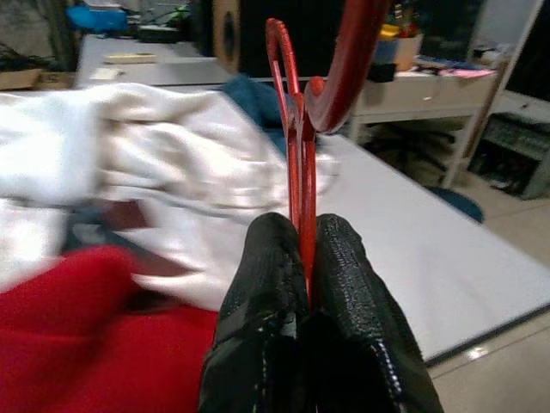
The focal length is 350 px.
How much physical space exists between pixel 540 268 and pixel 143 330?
0.36 meters

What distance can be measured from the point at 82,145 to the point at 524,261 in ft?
1.27

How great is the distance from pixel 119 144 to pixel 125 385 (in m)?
0.14

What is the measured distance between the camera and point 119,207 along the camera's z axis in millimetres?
219

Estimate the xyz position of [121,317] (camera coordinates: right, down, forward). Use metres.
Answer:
(-0.063, 0.048, 0.148)

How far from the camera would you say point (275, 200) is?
0.956 feet

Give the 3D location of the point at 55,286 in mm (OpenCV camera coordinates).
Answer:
(-80, 30, 130)

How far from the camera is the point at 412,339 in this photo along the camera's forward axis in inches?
2.41

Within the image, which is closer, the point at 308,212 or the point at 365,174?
the point at 308,212

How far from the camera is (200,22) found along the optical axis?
1030mm

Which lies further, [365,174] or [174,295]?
[365,174]

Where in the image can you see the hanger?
(296, 146)

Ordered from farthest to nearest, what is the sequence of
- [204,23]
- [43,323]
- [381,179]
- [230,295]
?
[204,23] > [381,179] > [43,323] > [230,295]

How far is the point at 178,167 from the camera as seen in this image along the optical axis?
0.778 ft

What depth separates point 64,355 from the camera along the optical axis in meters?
0.12

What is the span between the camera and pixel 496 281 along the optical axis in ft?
1.01

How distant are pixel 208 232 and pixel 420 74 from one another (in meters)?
1.02

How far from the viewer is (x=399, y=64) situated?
1.04 meters
